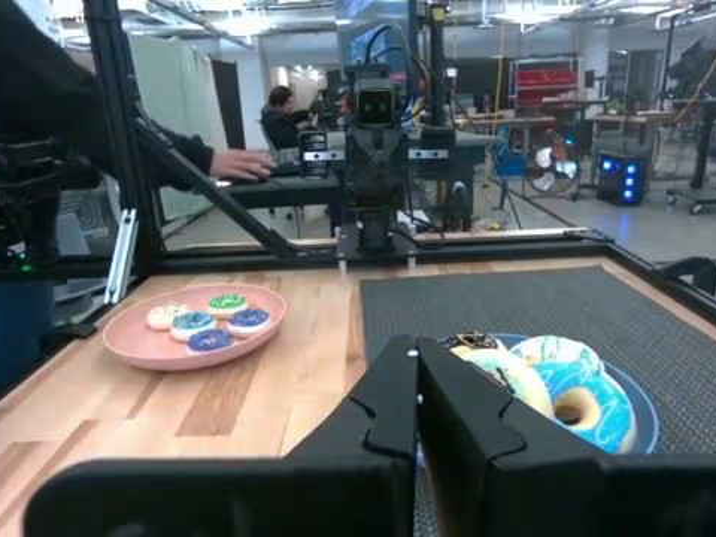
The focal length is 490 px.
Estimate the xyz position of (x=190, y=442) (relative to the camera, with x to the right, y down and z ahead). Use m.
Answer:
(-0.131, 0.136, 0.380)

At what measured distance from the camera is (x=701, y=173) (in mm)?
3732

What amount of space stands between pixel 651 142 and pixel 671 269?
3.85 metres

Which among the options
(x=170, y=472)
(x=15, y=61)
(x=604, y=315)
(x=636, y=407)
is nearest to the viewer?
(x=170, y=472)

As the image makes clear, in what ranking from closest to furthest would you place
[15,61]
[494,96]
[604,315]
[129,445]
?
[129,445], [604,315], [15,61], [494,96]

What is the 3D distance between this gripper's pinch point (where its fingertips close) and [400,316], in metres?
0.47

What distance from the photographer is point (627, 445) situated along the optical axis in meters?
0.30

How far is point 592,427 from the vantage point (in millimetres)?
304

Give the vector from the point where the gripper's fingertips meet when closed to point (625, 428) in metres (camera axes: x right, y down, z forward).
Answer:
(0.156, 0.082, 0.190)

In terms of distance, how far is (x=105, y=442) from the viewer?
386 mm

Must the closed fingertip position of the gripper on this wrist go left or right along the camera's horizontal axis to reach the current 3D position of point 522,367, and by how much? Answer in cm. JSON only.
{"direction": "right", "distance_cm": 9.2}

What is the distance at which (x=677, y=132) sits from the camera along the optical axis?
3859 mm

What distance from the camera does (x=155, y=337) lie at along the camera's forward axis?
0.55 m

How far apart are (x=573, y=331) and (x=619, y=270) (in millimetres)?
231

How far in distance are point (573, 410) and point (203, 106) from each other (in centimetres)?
366.6

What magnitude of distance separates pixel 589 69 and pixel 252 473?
14.962 feet

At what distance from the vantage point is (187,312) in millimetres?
578

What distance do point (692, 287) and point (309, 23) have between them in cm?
394.0

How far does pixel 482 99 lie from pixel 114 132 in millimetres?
3372

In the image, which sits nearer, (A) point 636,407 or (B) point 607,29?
(A) point 636,407

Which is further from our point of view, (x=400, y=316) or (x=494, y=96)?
(x=494, y=96)

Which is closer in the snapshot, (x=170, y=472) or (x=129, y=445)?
(x=170, y=472)

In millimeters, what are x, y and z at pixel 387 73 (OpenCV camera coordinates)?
(38, -250, 623)

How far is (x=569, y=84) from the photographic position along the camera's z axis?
3723 millimetres

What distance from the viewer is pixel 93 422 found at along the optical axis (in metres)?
0.41

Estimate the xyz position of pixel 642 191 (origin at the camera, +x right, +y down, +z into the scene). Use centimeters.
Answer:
(225.0, -60.7, 377.9)

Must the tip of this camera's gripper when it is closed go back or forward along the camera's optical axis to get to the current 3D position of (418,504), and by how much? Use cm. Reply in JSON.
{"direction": "forward", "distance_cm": 19.8}
